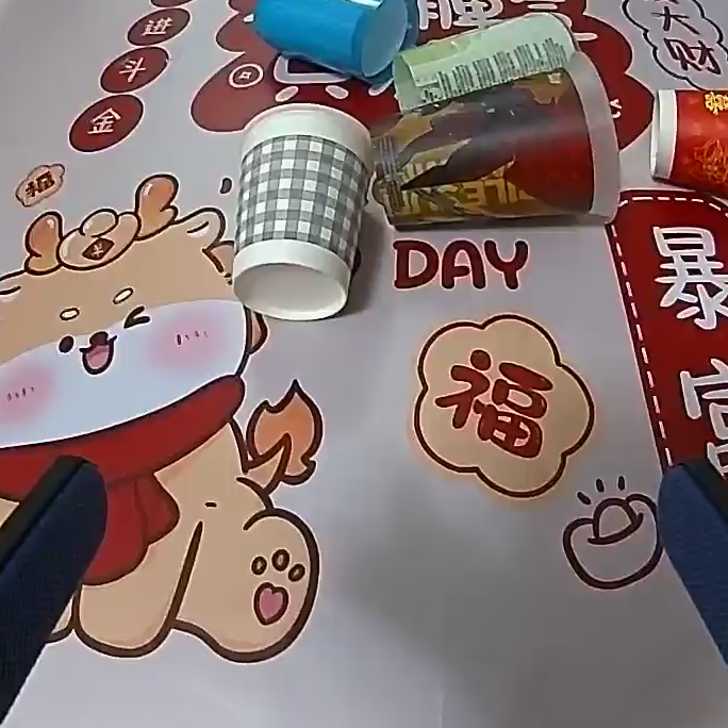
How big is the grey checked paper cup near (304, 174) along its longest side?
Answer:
~10.3 centimeters
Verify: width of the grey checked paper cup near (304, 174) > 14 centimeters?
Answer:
no
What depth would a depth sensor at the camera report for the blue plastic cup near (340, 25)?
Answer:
~40.1 centimeters
